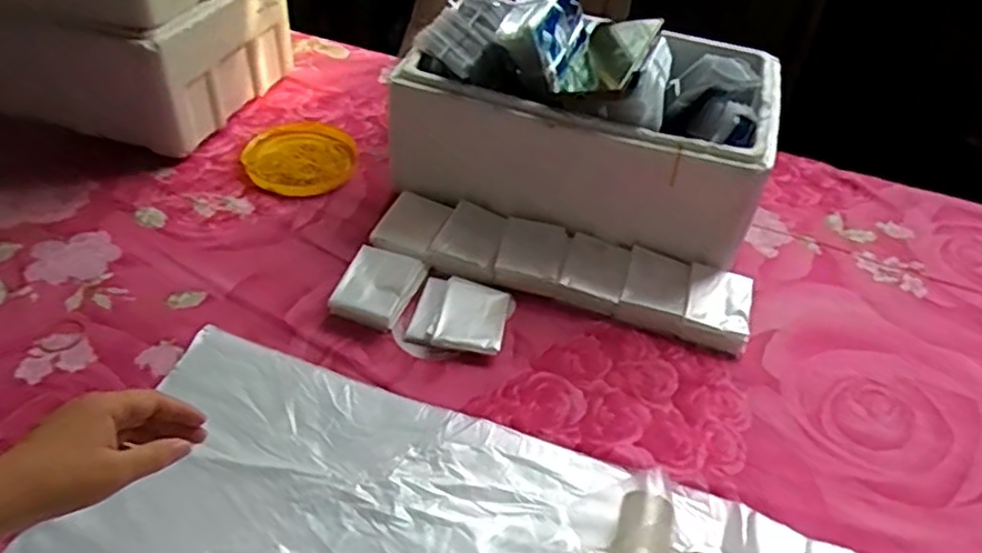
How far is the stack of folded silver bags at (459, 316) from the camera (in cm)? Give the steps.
Opposite edges: (417, 304), (504, 331)
Real size: about 9.2 cm
Apparent size = sqrt((504 - 417)^2 + (331 - 304)^2) = 91 px
Focal length: about 720 px
Distance = focal length * real size / apparent size = 720 * 9.2 / 91 = 72.8 cm
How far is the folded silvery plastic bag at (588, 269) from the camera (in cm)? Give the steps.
Opposite edges: (604, 241), (584, 309)
Real size: about 7.4 cm
Apparent size = sqrt((604 - 584)^2 + (309 - 241)^2) = 71 px
Distance = focal length * real size / apparent size = 720 * 7.4 / 71 = 75.0 cm
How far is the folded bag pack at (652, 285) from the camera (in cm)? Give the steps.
Opposite edges: (664, 255), (643, 328)
Real size: about 7.9 cm
Apparent size = sqrt((664 - 643)^2 + (328 - 255)^2) = 76 px
Distance = focal length * real size / apparent size = 720 * 7.9 / 76 = 74.8 cm
